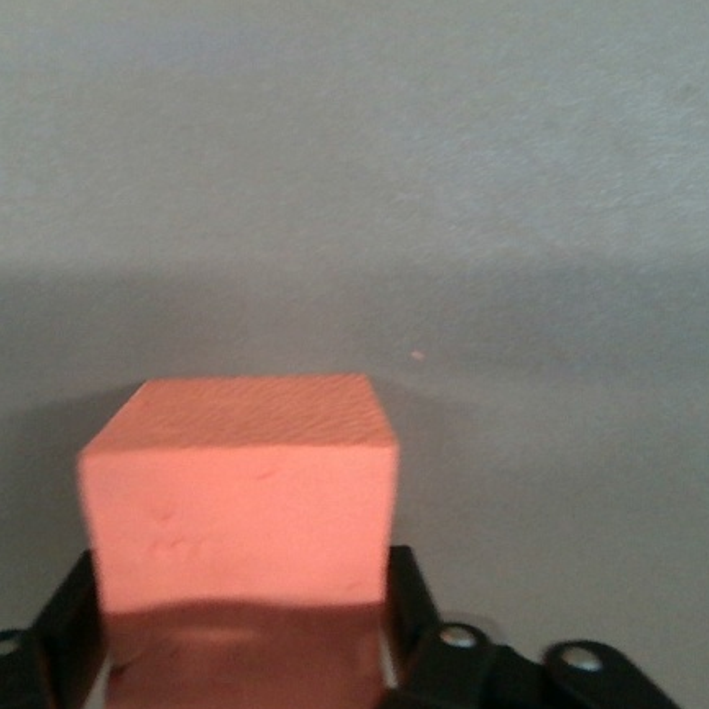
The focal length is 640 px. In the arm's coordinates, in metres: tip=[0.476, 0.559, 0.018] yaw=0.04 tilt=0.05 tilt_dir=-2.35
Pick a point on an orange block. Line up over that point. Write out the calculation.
Orange block: at (238, 493)
Spot straight below the gripper: (248, 570)
Error right in the image ≈ 0.002 m
Error up in the image ≈ 0.037 m
Image right, in the arm's axes = (cos(yaw), sin(yaw)) = (cos(0.04), sin(0.04)) = (0.999, 0.040)
Image up, in the arm's axes = (-sin(yaw), cos(yaw)) = (-0.040, 0.999)
Move = error right * image right + error up * image up = 0.002 * (0.999, 0.040) + 0.037 * (-0.040, 0.999) = (0.001, 0.037) m
New position = tip + move = (0.476, 0.559) + (0.001, 0.037) = (0.477, 0.596) m
Distance to move = sqrt(0.001^2 + 0.037^2) = 0.037 m
Lined up before the move (within 0.02 m)? 0.037 >= 0.02, so no
